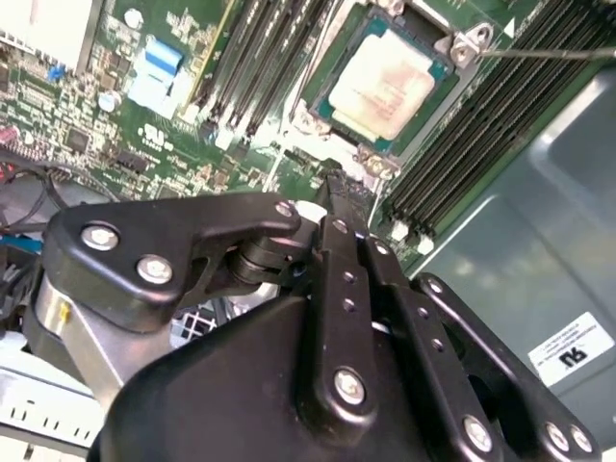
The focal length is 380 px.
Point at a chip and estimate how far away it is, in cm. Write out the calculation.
Location: (390, 81)
Edges: (352, 127), (411, 47)
Span in pixels = sqrt((411 - 352)**2 + (127 - 47)**2) = 99 px
Real span ~ 4.7 cm
Depth = focal length * real span / span in pixels = 380 * 4.7 / 99 = 18.0 cm
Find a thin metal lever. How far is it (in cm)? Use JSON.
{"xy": [553, 53], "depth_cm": 14.3}
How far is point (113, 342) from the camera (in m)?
0.067
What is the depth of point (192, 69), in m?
0.196
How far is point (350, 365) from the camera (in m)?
0.067
